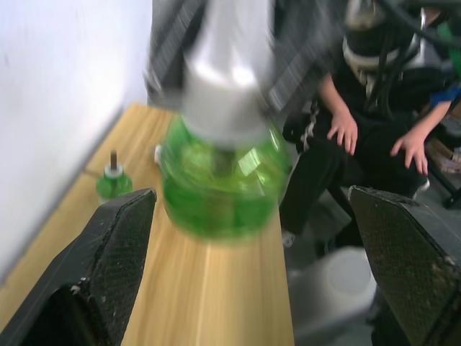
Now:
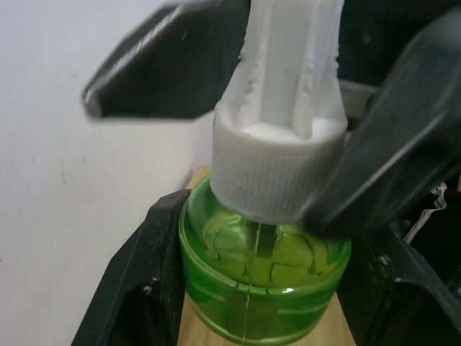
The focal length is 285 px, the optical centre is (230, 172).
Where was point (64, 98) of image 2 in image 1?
out of view
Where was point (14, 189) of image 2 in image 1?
out of view
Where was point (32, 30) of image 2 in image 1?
out of view
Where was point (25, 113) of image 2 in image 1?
out of view
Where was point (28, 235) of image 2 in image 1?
out of view
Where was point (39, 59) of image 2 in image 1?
out of view
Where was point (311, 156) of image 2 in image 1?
moved
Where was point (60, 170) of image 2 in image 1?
out of view
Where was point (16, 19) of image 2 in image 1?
out of view
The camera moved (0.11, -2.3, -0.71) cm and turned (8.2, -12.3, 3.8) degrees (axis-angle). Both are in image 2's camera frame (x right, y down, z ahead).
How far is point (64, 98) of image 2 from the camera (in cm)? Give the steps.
In image 1: out of view, so can't triangulate
Depth ≈ 25.3 cm
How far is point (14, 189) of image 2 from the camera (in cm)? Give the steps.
In image 1: out of view, so can't triangulate
Depth ≈ 21.4 cm
